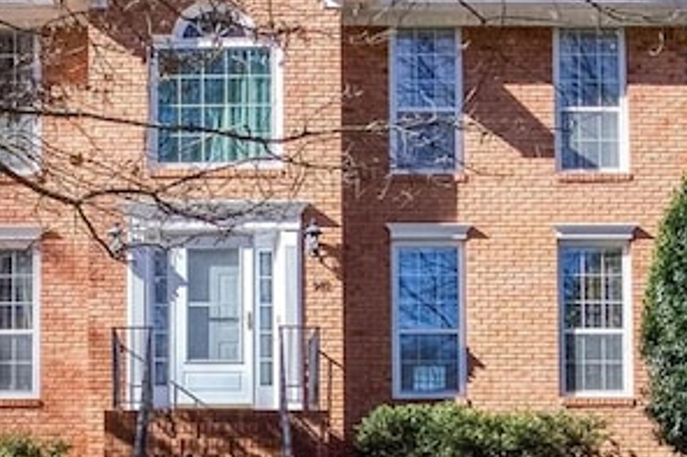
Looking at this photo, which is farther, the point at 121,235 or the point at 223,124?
the point at 223,124

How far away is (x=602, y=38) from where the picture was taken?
18.4m

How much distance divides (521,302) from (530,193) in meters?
1.16

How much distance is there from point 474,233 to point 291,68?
270cm

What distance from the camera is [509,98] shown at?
1827 cm

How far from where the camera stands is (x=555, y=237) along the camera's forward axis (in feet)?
59.9

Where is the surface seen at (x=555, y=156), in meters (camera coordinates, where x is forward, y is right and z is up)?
(18.34, 2.24, 0.76)

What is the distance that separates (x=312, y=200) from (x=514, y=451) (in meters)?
3.19

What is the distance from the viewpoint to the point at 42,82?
33.5 ft

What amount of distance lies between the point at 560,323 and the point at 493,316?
0.72 meters

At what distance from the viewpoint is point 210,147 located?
17305mm

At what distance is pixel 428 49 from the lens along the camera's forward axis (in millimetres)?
18333

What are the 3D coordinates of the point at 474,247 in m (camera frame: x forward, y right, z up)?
(18.20, 1.38, -0.20)

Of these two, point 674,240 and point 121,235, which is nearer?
point 121,235

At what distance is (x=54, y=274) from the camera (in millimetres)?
18010

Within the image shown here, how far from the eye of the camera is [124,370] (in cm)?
1701

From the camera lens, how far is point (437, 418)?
55.8ft

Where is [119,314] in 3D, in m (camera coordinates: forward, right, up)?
(17.13, -2.26, -0.87)

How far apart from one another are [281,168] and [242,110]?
2.57 feet

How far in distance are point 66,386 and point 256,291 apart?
7.64ft

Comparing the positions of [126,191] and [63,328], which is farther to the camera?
[63,328]
